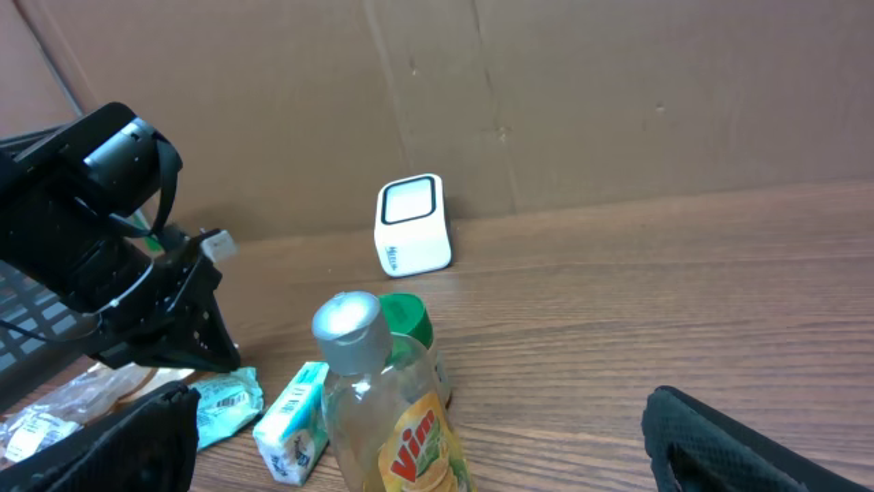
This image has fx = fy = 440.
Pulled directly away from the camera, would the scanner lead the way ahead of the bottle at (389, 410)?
yes
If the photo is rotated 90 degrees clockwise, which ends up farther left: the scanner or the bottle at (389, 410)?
the bottle
